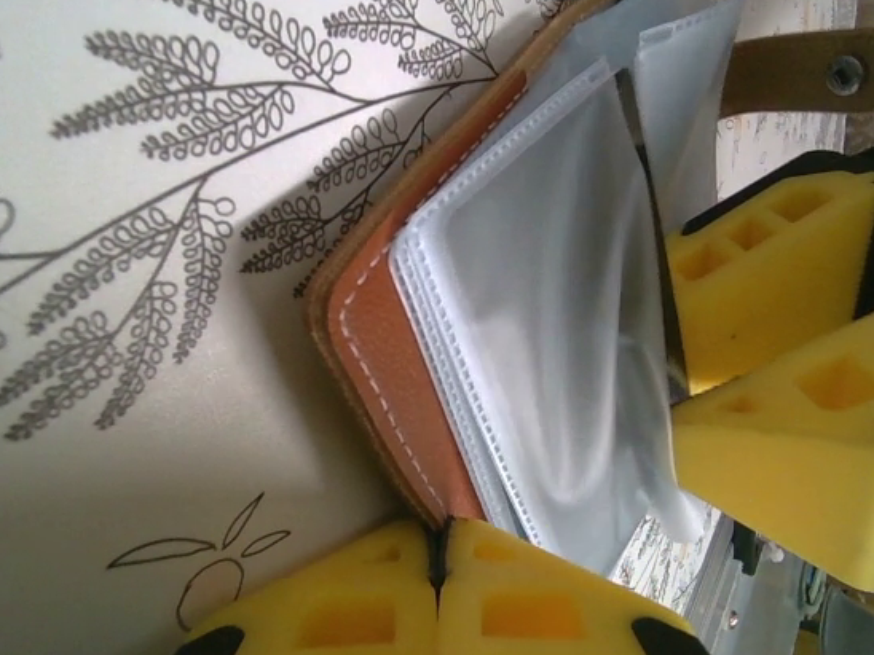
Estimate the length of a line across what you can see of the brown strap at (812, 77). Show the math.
True size: about 2.0 cm
Edges: (811, 32), (813, 110)
Size in the image = sqrt((813 - 811)^2 + (110 - 32)^2) = 78 px
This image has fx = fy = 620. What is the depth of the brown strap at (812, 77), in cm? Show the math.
Depth = focal length * true size / size in the image = 620 * 2.0 / 78 = 15.9 cm
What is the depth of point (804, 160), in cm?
14.6
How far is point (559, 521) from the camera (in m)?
0.113
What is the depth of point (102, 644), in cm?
6.0
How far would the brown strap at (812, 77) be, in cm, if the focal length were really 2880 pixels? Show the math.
Depth = focal length * true size / size in the image = 2880 * 2.0 / 78 = 73.8 cm
